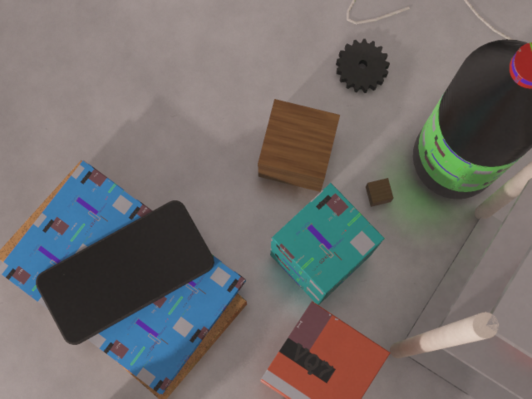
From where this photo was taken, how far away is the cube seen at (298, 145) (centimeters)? approx. 99.8 cm
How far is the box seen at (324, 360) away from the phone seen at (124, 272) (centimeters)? approx. 24.4 cm
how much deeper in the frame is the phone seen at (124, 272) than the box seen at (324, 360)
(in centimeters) approx. 16.1 cm
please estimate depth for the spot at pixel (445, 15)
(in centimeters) approx. 109.0 cm
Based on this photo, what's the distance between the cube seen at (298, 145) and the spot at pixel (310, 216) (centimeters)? approx. 9.9 cm
